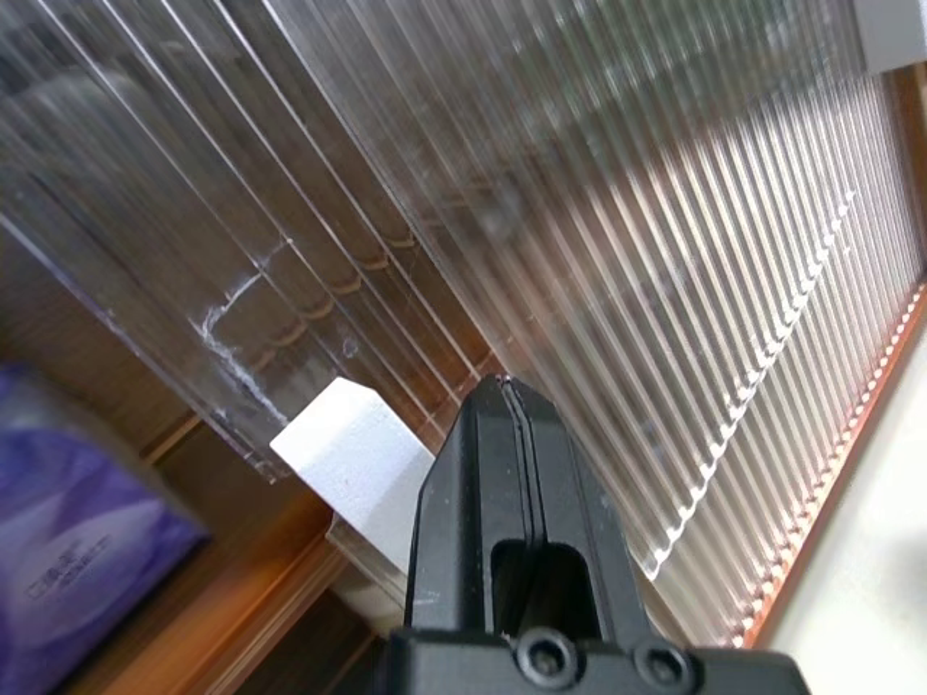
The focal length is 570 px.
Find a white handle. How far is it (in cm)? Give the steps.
Position in the image: (352, 451)
Edges: (334, 509), (412, 431)
Apparent size = sqrt((412 - 334)^2 + (509 - 431)^2) = 110 px
Physical size ≈ 1.6 cm
Distance = focal length * physical size / apparent size = 570 * 1.6 / 110 = 8.3 cm
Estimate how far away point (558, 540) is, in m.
0.067
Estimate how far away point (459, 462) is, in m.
0.078
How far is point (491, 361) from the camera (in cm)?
13.2
